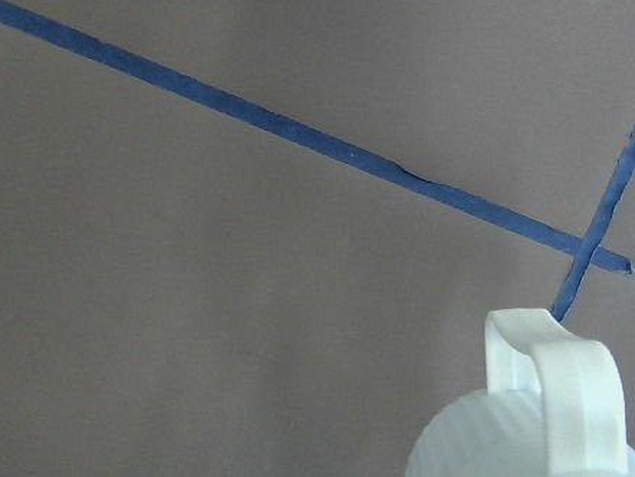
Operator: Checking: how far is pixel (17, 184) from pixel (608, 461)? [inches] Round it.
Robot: Around 11 in.
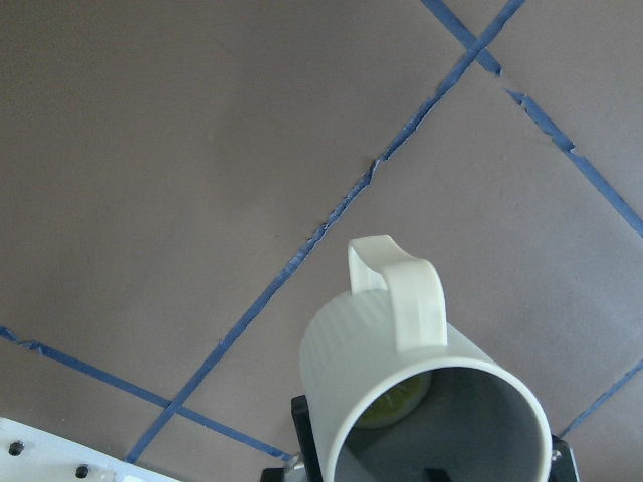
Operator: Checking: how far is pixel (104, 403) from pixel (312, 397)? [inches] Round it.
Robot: Around 12 in.
